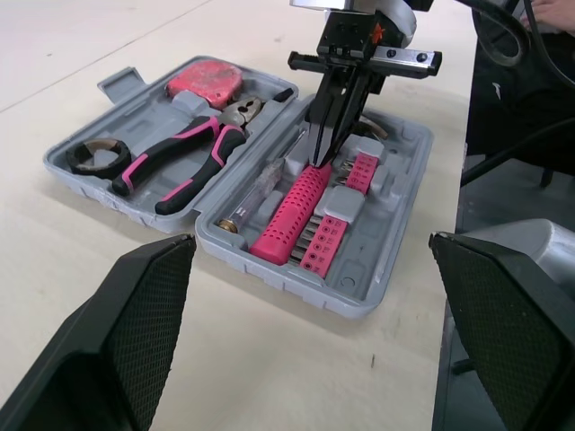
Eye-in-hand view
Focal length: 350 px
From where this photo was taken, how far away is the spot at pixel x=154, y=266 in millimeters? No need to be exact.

73

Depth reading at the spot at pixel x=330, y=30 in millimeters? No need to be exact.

234

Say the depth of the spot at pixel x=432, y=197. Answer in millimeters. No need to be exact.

281

